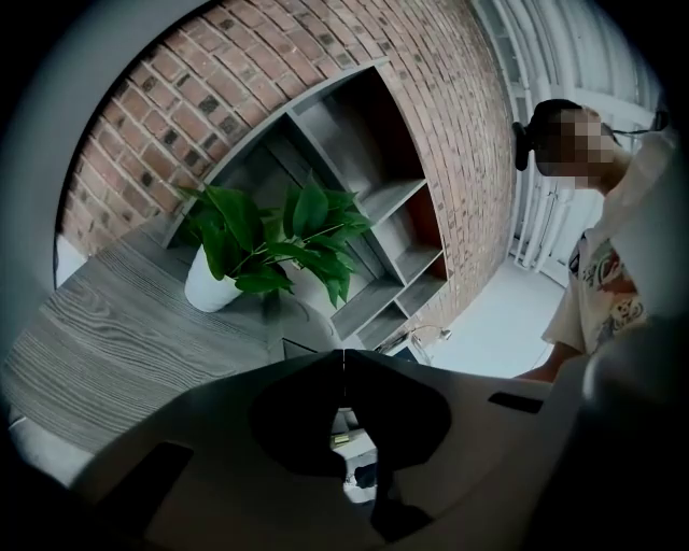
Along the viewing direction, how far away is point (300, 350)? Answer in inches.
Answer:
12.8 inches
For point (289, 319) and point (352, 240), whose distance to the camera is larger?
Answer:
point (352, 240)
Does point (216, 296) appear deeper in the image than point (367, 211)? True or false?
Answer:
false
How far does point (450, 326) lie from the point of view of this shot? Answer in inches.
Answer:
67.9 inches
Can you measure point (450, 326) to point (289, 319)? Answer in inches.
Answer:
81.3 inches
